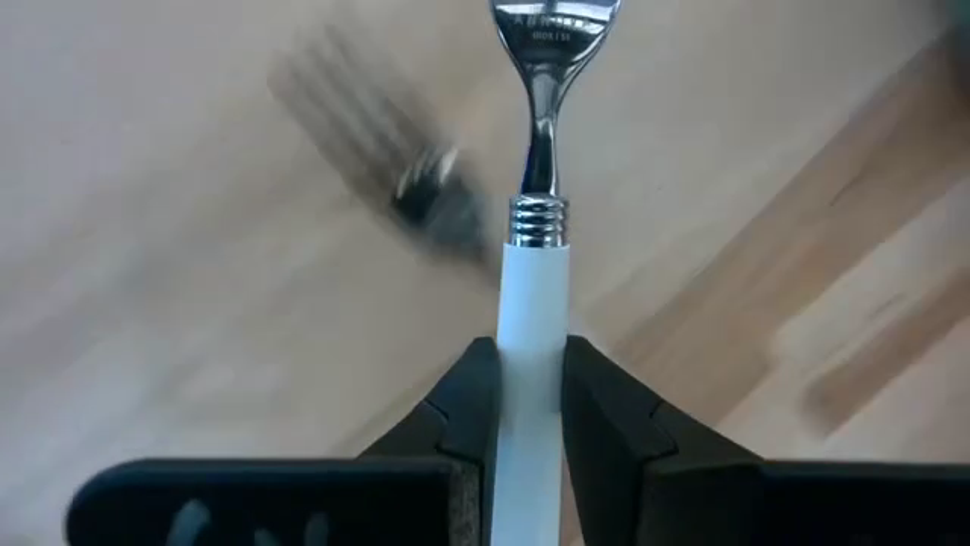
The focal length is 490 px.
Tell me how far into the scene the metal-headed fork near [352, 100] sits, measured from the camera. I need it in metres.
0.111 m
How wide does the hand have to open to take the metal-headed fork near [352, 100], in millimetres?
25 mm
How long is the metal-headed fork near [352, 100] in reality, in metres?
0.064 m
